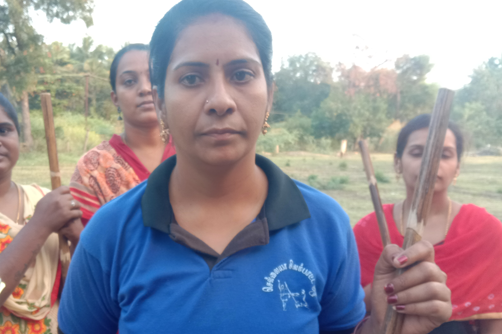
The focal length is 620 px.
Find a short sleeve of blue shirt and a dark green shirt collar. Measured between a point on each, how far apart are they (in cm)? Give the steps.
Short sleeve of blue shirt: pixel (341, 283), depth ≈ 84.2 cm
Dark green shirt collar: pixel (274, 204), depth ≈ 83.9 cm
Gap across the image ≈ 14.1 cm
Depth gap = 84.2 - 83.9 = 0.3 cm
Distance = √(gap across the image² + depth gap²) = √(14.1² + 0.3²) = 14.1 cm
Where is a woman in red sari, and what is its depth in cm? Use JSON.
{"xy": [122, 149], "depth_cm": 141.4}
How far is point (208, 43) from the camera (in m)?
0.812
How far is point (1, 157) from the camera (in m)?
1.271
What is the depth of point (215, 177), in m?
0.850
